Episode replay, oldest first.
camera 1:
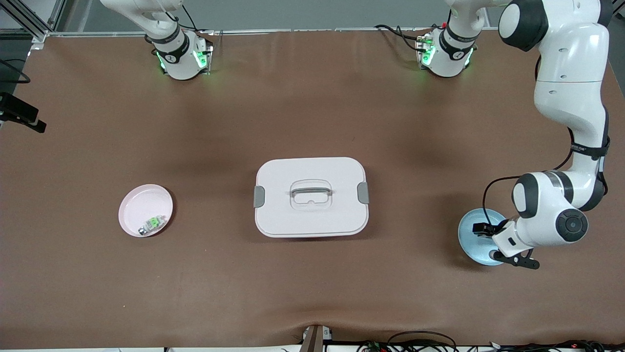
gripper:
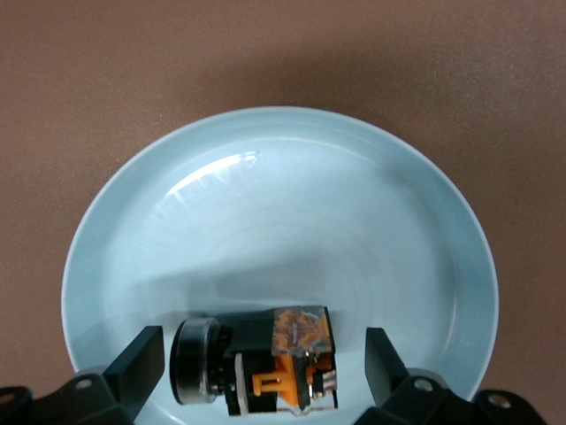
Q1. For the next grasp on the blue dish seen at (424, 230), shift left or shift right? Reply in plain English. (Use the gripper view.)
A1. Going by the photo, right.

